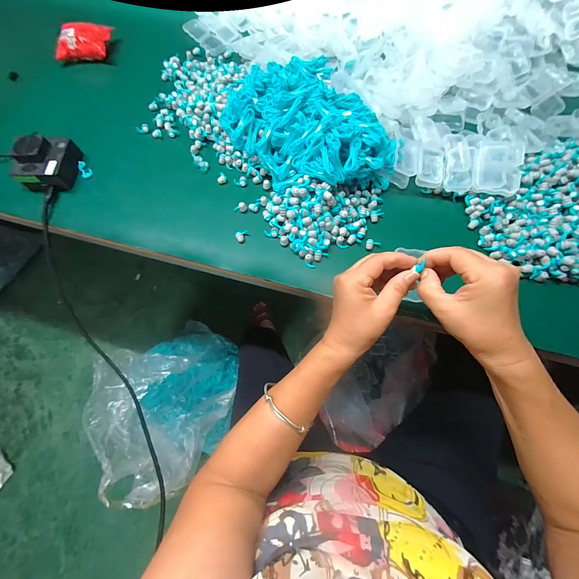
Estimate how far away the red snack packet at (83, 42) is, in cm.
53.1
